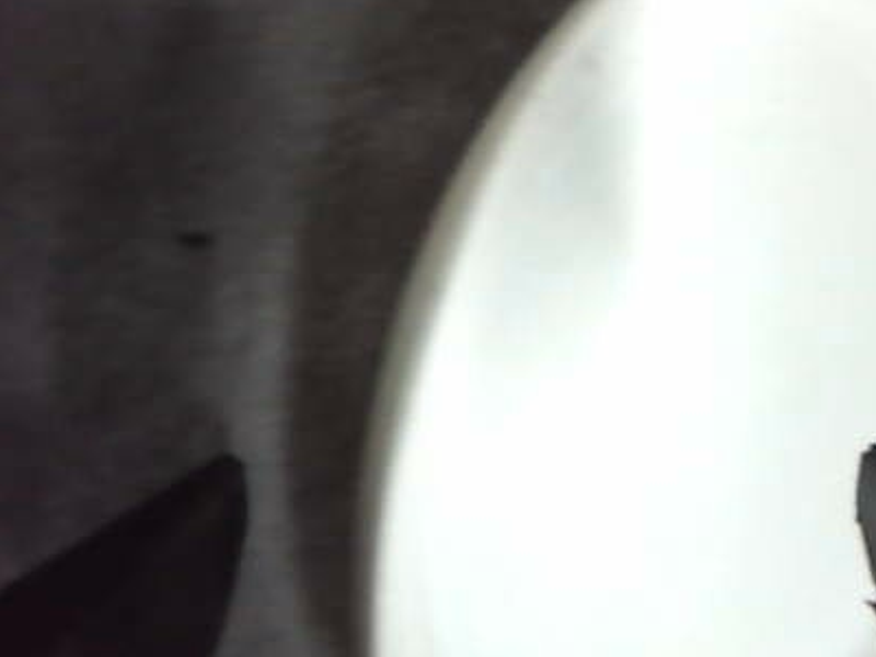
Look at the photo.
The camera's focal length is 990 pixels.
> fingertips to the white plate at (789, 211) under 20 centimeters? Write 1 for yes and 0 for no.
1
